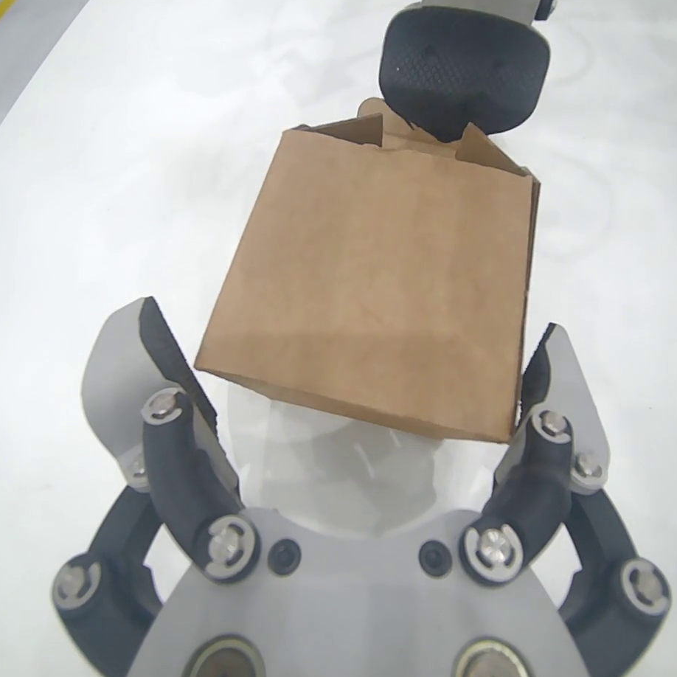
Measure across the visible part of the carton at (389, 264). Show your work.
Real size ≈ 8.4 cm
Opposite edges: (245, 229), (527, 298)
Size in pixels = √((527 − 245)² + (298 − 229)²) = 290 px
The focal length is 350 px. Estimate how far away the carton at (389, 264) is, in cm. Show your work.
Depth = focal length × real size ÷ size in pixels = 350 × 8.4 ÷ 290 = 10.1 cm
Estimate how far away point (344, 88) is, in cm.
22.9
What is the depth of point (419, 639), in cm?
4.8
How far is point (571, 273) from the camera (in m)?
0.188
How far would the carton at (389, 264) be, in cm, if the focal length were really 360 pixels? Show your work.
Depth = focal length × real size ÷ size in pixels = 360 × 8.4 ÷ 290 = 10.4 cm
